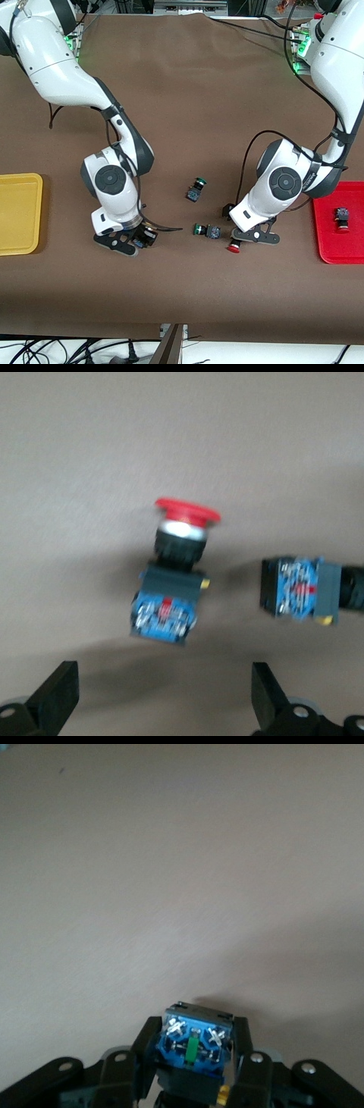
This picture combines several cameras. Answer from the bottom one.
**Hey, how wide's the blocky blue-faced button at pixel column 195, row 1042?**
Probably around 0.033 m.

**distance camera the blocky blue-faced button at pixel column 195, row 1042**
About 0.139 m.

